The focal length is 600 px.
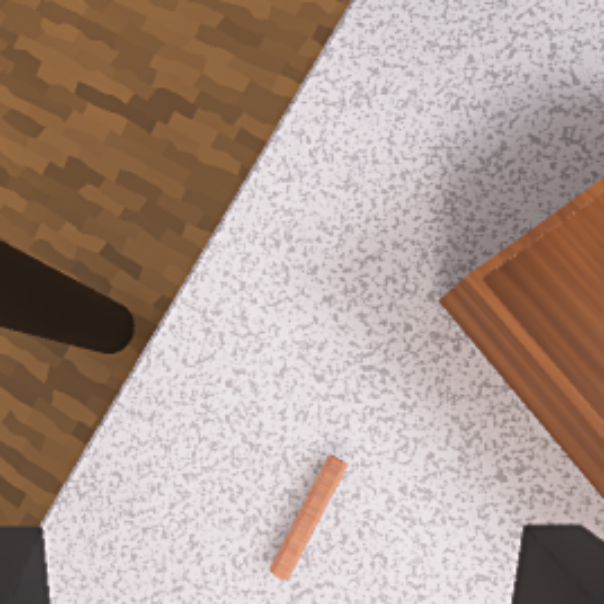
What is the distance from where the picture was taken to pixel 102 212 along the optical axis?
101.4cm

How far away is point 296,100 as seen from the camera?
228mm

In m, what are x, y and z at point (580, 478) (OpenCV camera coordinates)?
(0.083, 0.056, 0.204)

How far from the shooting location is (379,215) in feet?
0.722

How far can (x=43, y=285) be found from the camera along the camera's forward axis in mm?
636

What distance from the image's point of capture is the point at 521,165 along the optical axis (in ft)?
0.728

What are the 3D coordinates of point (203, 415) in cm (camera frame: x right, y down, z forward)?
(-3.6, 4.0, 20.9)

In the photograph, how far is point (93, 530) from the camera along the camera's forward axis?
20.2cm

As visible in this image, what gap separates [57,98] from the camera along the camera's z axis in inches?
41.43

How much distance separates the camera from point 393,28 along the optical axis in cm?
23.1

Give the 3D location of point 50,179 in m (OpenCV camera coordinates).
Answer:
(-0.449, -0.218, 1.027)

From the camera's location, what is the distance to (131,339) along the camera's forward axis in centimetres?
97.5
